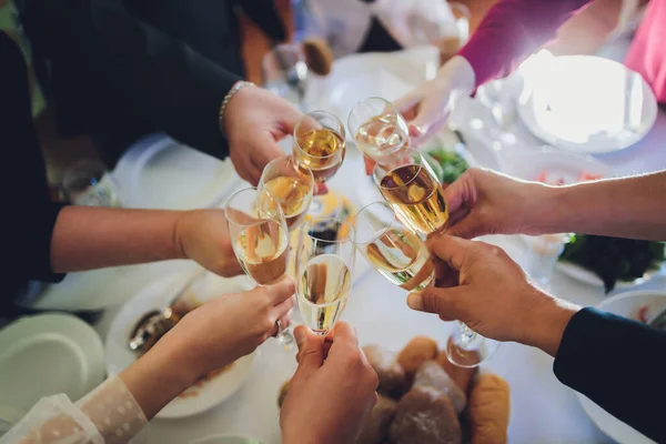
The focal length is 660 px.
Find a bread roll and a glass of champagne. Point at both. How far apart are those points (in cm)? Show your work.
Bread roll: pixel (441, 384), depth ≈ 70.4 cm
Glass of champagne: pixel (259, 238), depth ≈ 70.6 cm
Offset across the image ≈ 24.9 cm
Depth offset = 70.6 − 70.4 = 0.2 cm
Total distance = √(offset across the image² + depth offset²) = √(24.9² + 0.2²) = 24.9 cm
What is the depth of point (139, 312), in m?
0.803
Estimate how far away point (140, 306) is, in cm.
80.6
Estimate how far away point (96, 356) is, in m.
0.779
